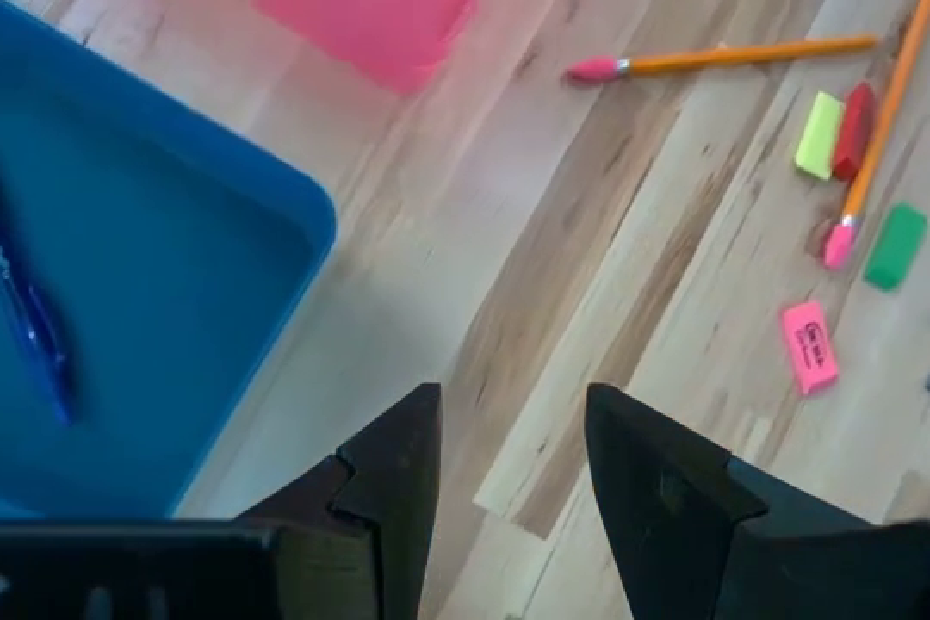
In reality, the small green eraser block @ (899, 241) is 2.5 cm wide.
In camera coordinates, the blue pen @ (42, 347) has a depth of 23.3 cm.
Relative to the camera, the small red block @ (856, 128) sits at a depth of 30.6 cm.
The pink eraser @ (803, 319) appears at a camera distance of 30.9 cm.
